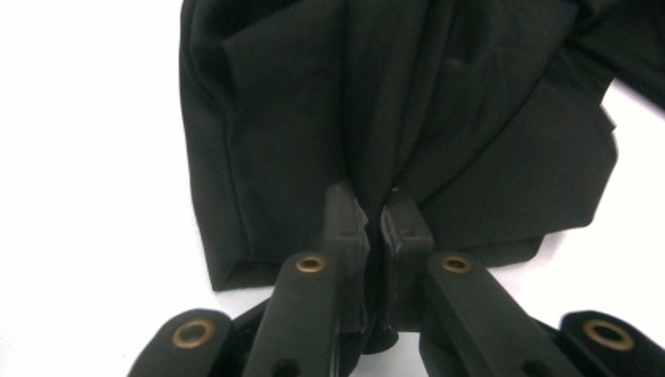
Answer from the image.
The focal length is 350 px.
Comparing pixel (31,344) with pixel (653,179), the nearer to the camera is pixel (31,344).
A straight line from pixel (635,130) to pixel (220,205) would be nineteen centimetres long.
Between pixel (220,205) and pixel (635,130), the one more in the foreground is pixel (220,205).
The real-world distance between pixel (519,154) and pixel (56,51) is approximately eighteen centimetres.
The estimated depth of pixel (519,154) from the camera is twelve centimetres.
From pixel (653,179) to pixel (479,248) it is ten centimetres.
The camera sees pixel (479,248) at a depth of eleven centimetres.
